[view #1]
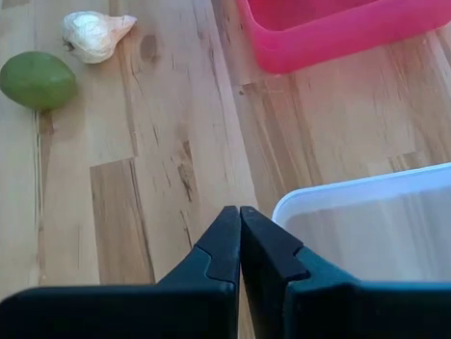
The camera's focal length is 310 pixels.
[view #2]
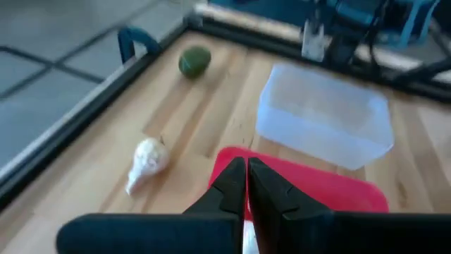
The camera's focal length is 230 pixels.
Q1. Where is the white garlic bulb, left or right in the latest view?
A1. left

